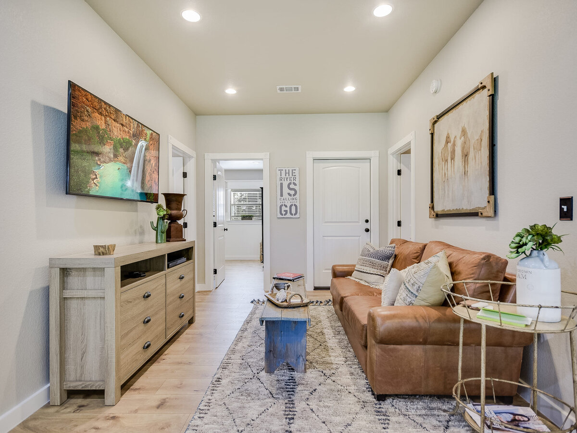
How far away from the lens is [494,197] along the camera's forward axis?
2.05 metres

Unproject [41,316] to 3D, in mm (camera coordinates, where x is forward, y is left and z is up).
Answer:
(1770, 1430, -577)

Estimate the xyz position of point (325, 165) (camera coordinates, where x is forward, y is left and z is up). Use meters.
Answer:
(4.51, -0.55, 0.75)

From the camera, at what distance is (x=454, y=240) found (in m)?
2.59

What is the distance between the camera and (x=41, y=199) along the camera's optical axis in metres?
1.77

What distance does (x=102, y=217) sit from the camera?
2320 mm

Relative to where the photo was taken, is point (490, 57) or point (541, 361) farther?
point (490, 57)

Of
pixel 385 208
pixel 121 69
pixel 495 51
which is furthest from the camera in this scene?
pixel 385 208

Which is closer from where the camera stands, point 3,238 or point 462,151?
point 3,238

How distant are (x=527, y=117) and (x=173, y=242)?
9.25 ft

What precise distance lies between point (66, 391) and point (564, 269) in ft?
9.36

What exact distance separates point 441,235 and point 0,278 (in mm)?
3132

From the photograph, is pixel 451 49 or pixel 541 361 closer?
pixel 541 361

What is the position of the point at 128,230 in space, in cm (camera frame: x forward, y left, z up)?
(266, 140, -12)

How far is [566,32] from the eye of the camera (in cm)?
150

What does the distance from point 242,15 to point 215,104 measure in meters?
1.88

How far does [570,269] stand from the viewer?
4.92 ft

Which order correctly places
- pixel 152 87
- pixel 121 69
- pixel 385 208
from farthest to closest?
pixel 385 208 → pixel 152 87 → pixel 121 69

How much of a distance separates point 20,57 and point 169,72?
1.68 m

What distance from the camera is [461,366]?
1719 millimetres

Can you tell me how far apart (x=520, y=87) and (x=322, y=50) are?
5.33ft

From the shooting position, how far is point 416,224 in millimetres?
3389

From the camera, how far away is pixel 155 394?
1897mm
